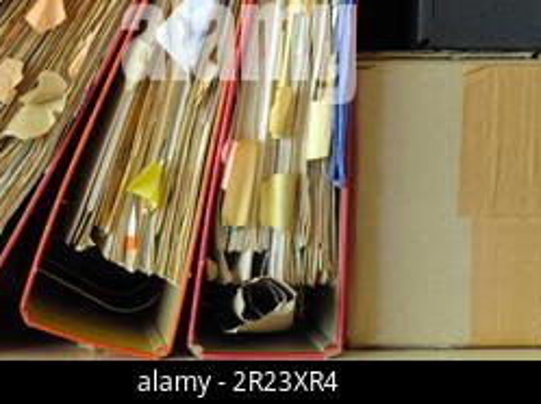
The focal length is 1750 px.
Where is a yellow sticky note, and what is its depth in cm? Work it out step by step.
Location: (240, 183)
Edges: (235, 224), (244, 142)
Size in the image = sqrt((244 - 235)^2 + (224 - 142)^2) = 82 px
Real size: about 4.6 cm
Depth = focal length * real size / size in the image = 1750 * 4.6 / 82 = 98.2 cm
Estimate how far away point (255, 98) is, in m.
0.99
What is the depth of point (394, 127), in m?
0.99
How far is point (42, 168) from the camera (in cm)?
99.1
